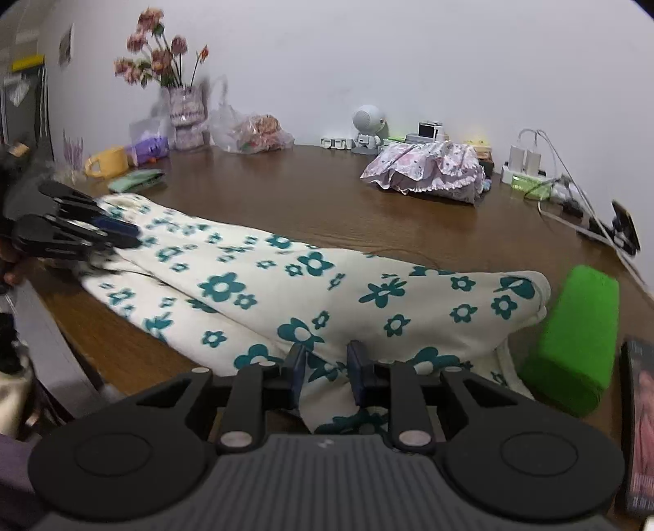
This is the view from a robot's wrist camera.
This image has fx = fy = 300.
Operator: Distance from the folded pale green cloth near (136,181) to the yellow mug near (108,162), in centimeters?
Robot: approximately 34.9 cm
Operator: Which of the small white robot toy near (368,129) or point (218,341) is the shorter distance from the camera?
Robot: point (218,341)
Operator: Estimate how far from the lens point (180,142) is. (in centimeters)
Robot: approximately 94.3 cm
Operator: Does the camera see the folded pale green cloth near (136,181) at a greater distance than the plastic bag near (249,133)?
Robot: no
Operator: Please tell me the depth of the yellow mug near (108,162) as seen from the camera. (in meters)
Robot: approximately 0.701 m
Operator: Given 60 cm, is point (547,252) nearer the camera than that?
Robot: yes
